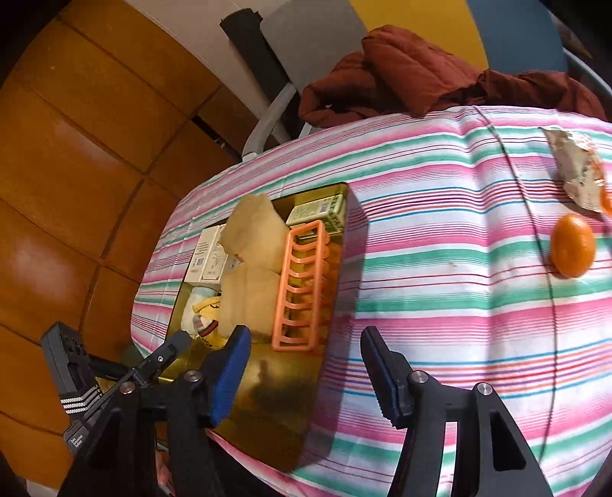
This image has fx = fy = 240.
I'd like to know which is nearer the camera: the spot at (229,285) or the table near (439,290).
the table near (439,290)

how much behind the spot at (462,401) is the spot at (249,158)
55.1 cm

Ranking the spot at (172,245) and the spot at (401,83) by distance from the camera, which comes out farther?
the spot at (172,245)

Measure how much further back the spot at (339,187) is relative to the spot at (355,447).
7.7 cm

